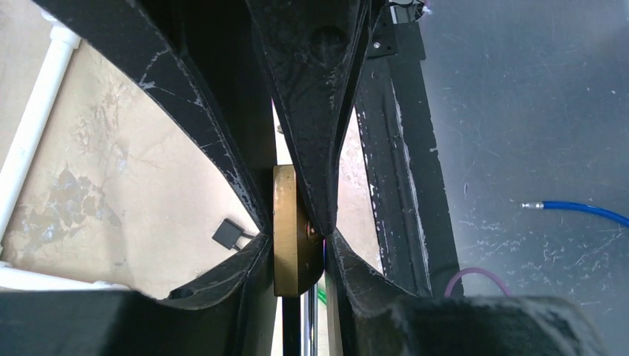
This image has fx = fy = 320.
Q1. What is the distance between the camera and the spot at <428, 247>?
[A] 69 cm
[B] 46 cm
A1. [B]

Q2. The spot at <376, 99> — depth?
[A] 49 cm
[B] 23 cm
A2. [A]

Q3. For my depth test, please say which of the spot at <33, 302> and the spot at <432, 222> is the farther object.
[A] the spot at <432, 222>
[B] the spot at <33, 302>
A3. [A]

